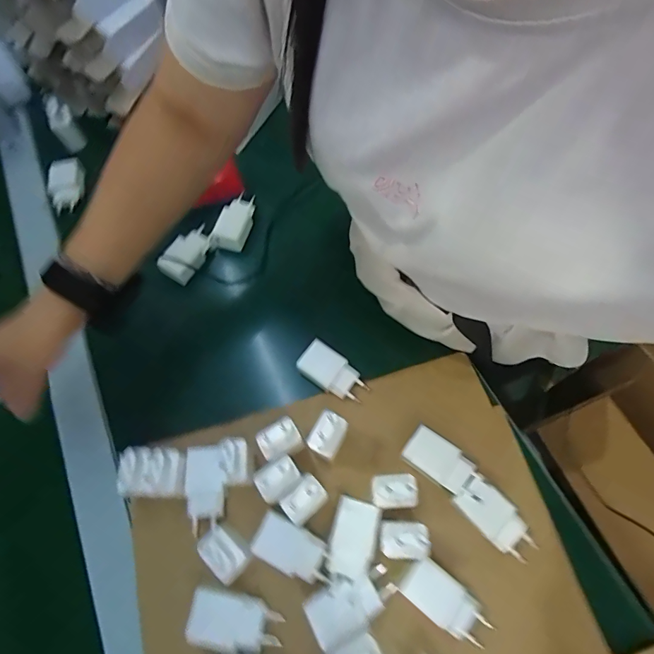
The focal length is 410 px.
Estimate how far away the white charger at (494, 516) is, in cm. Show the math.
Edges: (468, 480), (535, 548)
Physical size ≈ 9.1 cm
Size in pixels = sqrt((535 - 468)^2 + (548 - 480)^2) = 95 px
Distance from the camera = focal length * physical size / size in pixels = 410 * 9.1 / 95 = 39.3 cm
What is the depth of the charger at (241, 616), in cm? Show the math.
Edges: (186, 622), (281, 645)
Physical size ≈ 8.7 cm
Size in pixels = sqrt((281 - 186)^2 + (645 - 622)^2) = 98 px
Distance from the camera = focal length * physical size / size in pixels = 410 * 8.7 / 98 = 36.4 cm
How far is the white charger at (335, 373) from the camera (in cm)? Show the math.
Edges: (300, 356), (357, 399)
Physical size ≈ 8.0 cm
Size in pixels = sqrt((357 - 300)^2 + (399 - 356)^2) = 71 px
Distance from the camera = focal length * physical size / size in pixels = 410 * 8.0 / 71 = 46.2 cm
